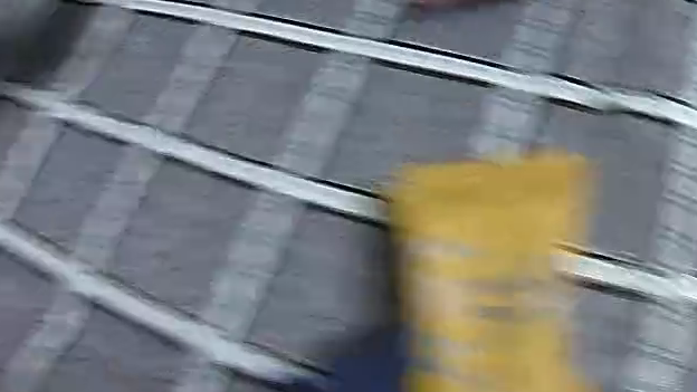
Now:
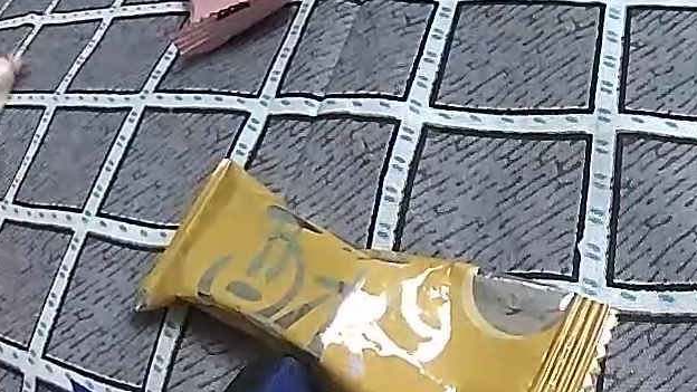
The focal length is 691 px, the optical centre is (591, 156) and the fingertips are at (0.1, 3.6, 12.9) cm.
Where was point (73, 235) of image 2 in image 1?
[280, 196]
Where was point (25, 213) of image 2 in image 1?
[199, 155]
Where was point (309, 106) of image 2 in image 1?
[592, 97]
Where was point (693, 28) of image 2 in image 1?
out of view
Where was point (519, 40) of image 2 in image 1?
out of view
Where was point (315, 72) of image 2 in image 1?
[590, 57]
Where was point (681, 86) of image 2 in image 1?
out of view
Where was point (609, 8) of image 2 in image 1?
out of view
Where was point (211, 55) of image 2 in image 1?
[451, 10]
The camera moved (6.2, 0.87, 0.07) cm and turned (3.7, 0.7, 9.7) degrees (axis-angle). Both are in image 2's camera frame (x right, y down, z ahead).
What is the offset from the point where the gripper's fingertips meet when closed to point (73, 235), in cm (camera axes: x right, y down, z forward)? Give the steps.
Match in image 1: (280, 196)
Lens distortion: too large to triangulate
Estimated depth ~ 13.4 cm
Right of the camera ~ -12.8 cm
Down from the camera ~ 1.9 cm
From the fingertips = (right, down, depth) - fingertips = (-12.8, 1.9, 13.4) - (0.1, 3.6, 12.9) = (-12.9, -1.7, 0.5) cm
Would closing now pinch that exact spot? no
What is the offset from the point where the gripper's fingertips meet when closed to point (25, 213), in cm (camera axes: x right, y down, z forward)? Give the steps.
Match in image 1: (199, 155)
Lens distortion: too large to triangulate
Estimated depth ~ 13.9 cm
Right of the camera ~ -15.3 cm
Down from the camera ~ 1.6 cm
From the fingertips = (right, down, depth) - fingertips = (-15.3, 1.6, 13.9) - (0.1, 3.6, 12.9) = (-15.4, -2.0, 1.0) cm
Would closing now pinch that exact spot? no
